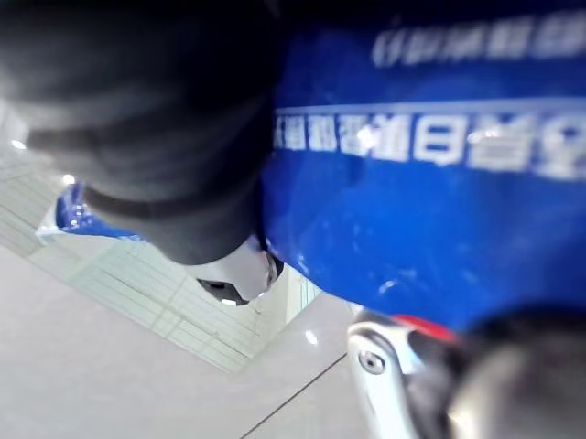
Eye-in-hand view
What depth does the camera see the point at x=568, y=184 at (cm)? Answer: Roughly 3.8 cm.
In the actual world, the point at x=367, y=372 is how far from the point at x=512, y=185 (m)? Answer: That's roughly 0.107 m.
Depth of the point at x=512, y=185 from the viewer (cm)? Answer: 4.2 cm, roughly.
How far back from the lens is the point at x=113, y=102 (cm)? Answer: 4.2 cm.
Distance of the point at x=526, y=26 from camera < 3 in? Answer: yes
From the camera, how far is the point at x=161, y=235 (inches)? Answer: It's 2.5 in away.
